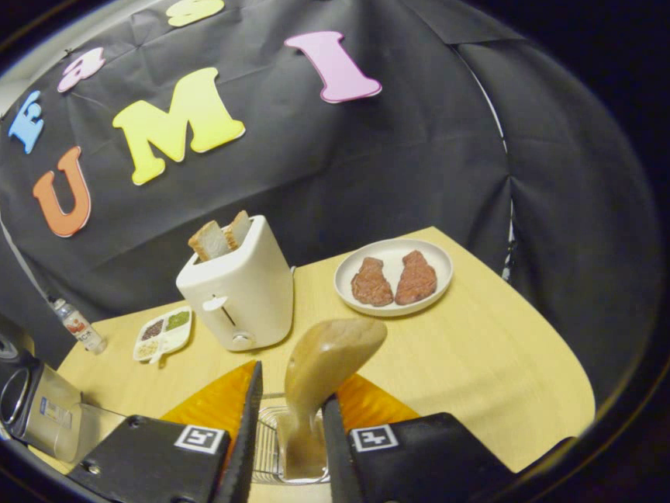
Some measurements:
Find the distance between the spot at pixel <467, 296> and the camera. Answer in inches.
Approximately 13.6 inches
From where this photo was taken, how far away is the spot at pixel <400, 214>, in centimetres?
Approximately 66.4 centimetres
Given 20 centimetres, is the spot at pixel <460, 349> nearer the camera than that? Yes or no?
No
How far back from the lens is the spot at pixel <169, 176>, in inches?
Approximately 20.7 inches
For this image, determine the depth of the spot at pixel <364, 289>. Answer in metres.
Approximately 0.406 metres
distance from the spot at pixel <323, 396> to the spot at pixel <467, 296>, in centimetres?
Approximately 33.0 centimetres
